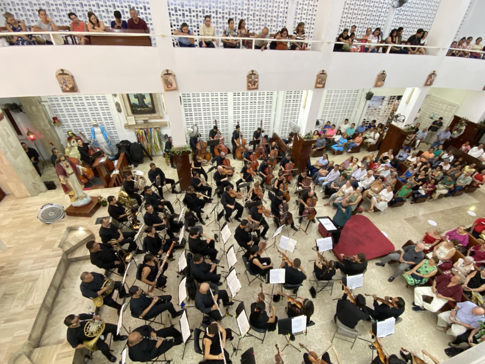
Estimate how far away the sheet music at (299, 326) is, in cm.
458.6
